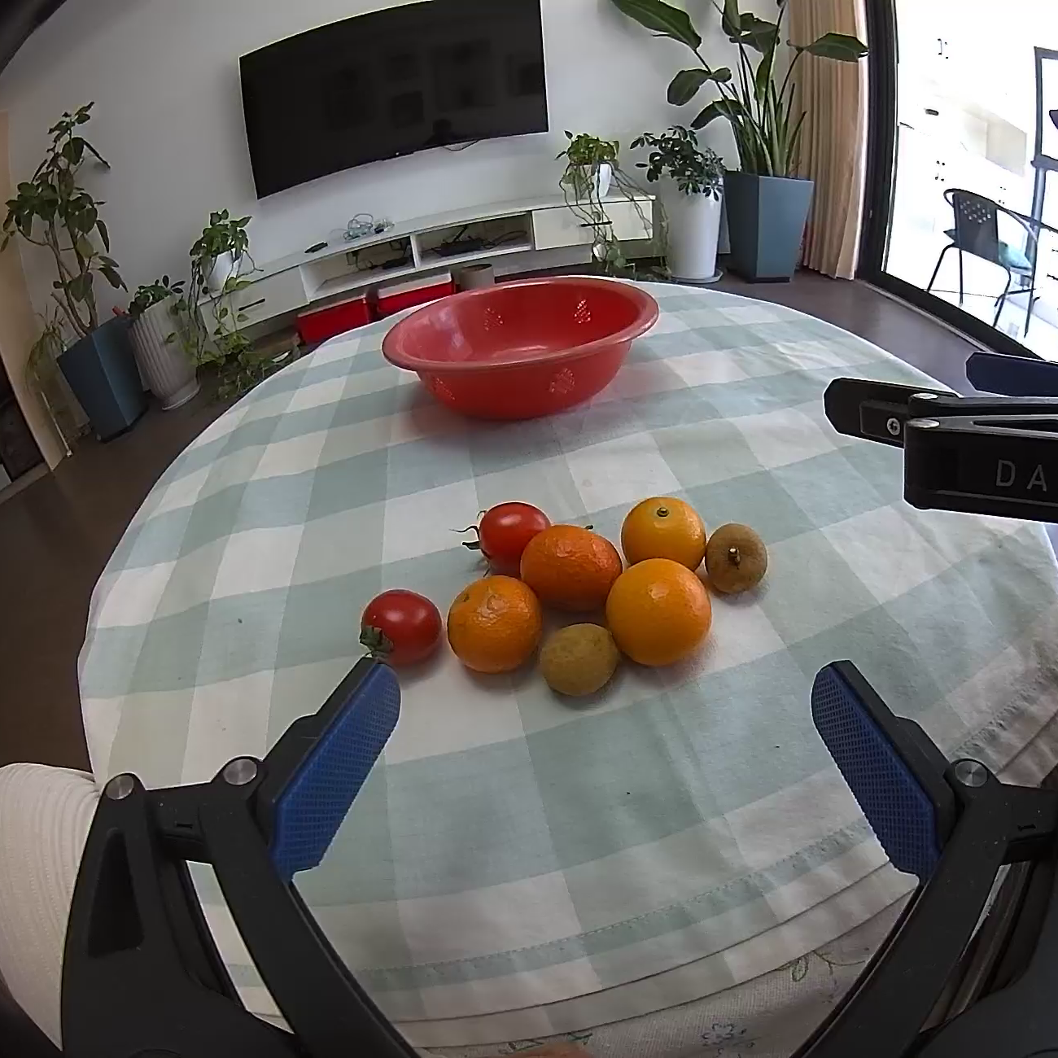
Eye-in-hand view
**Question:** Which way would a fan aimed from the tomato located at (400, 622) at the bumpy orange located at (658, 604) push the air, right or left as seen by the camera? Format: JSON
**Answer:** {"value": "right"}

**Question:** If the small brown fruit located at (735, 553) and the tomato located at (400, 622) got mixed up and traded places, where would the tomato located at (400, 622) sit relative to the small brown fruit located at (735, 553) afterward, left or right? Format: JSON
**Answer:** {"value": "right"}

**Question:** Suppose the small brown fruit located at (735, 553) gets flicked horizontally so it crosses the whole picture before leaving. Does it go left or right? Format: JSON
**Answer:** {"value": "left"}

